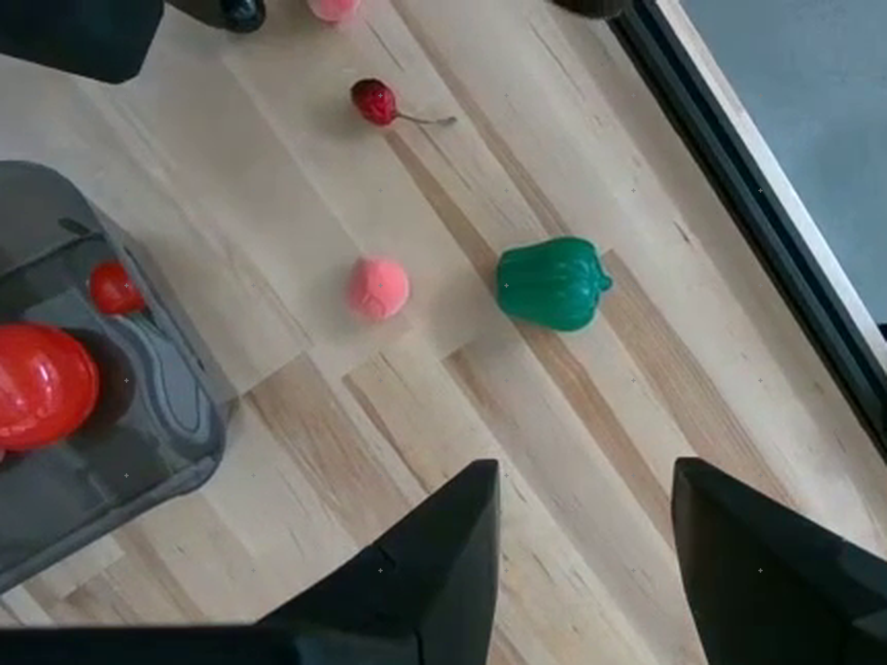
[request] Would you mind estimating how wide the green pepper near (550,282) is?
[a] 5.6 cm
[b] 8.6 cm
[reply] a
